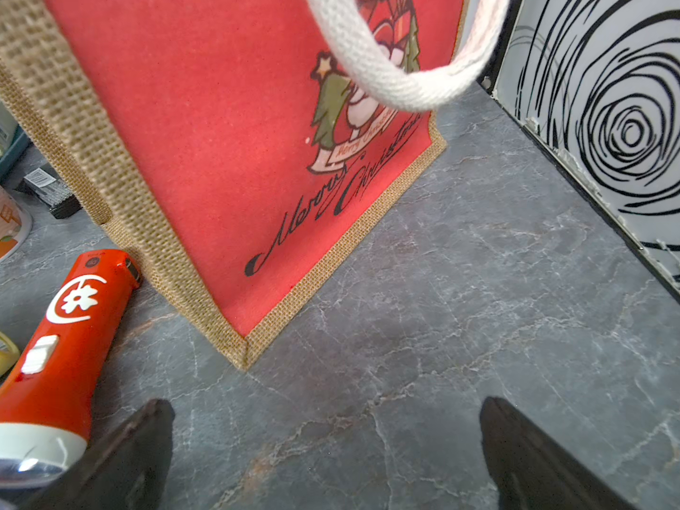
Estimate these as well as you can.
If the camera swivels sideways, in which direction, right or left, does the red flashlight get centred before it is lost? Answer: left
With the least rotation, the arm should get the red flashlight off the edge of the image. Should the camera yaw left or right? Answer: right
